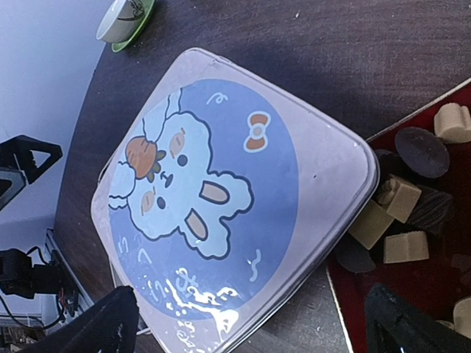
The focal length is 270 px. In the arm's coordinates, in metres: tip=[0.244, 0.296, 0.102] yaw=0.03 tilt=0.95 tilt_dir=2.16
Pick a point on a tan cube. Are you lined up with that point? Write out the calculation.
Tan cube: at (372, 221)
Spot straight below the gripper: (296, 291)
Offset right in the image ≈ 0.033 m
Offset up in the image ≈ 0.033 m
Image right, in the arm's axes = (cos(yaw), sin(yaw)) = (cos(0.03), sin(0.03)) = (1.000, 0.030)
Image up, in the arm's axes = (-sin(yaw), cos(yaw)) = (-0.030, 1.000)
Move = offset right · image right + offset up · image up = 0.033 · (1.000, 0.030) + 0.033 · (-0.030, 1.000) = (0.032, 0.034) m
Target = tip + move = (0.244, 0.296) + (0.032, 0.034) = (0.276, 0.330) m
Distance to move = √(0.032² + 0.034²) = 0.047 m
Lined up (within 0.02 m)? 0.047 ≥ 0.02, so no
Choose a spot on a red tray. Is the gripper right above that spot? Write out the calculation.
Red tray: at (461, 269)
Spot straight below the gripper: (296, 291)
Offset right in the image ≈ 0.083 m
Offset up in the image ≈ -0.003 m
Image right, in the arm's axes = (cos(yaw), sin(yaw)) = (cos(0.03), sin(0.03)) = (1.000, 0.030)
Image up, in the arm's axes = (-sin(yaw), cos(yaw)) = (-0.030, 1.000)
Move = offset right · image right + offset up · image up = 0.083 · (1.000, 0.030) + (-0.003) · (-0.030, 1.000) = (0.083, -0.001) m
Target = tip + move = (0.244, 0.296) + (0.083, -0.001) = (0.327, 0.295) m
Distance to move = √(0.083² + (-0.001)²) = 0.083 m
Lined up (within 0.02 m)? 0.083 ≥ 0.02, so no
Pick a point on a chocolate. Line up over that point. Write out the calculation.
Chocolate: at (421, 150)
Spot straight below the gripper: (296, 291)
Offset right in the image ≈ 0.069 m
Offset up in the image ≈ 0.067 m
Image right, in the arm's axes = (cos(yaw), sin(yaw)) = (cos(0.03), sin(0.03)) = (1.000, 0.030)
Image up, in the arm's axes = (-sin(yaw), cos(yaw)) = (-0.030, 1.000)
Move = offset right · image right + offset up · image up = 0.069 · (1.000, 0.030) + 0.067 · (-0.030, 1.000) = (0.067, 0.069) m
Target = tip + move = (0.244, 0.296) + (0.067, 0.069) = (0.311, 0.365) m
Distance to move = √(0.067² + 0.069²) = 0.096 m
Already lined up (within 0.02 m)? 0.096 ≥ 0.02, so no
